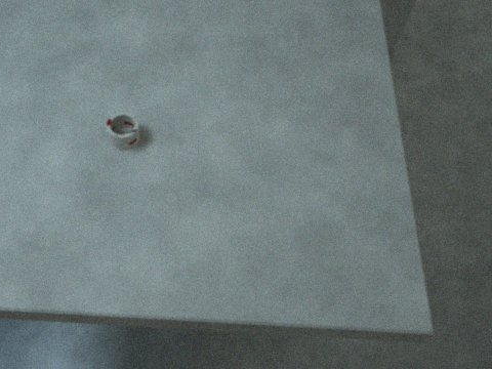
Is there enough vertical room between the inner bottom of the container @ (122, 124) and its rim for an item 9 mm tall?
yes
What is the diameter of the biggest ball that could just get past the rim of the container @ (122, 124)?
around 23 mm
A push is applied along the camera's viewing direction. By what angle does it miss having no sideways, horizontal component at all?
around 30 deg
